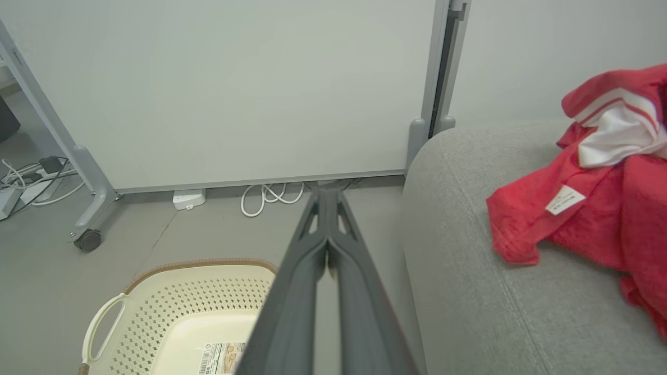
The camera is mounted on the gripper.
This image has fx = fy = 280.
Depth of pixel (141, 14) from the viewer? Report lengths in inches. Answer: ~21.6 in
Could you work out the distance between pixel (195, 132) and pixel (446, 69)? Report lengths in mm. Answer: ~659 mm
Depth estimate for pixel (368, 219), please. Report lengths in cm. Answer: ~78.8 cm
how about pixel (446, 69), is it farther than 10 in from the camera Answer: yes
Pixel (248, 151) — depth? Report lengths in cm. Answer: ~76.8 cm
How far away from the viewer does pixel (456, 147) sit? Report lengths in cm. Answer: ~41.7 cm
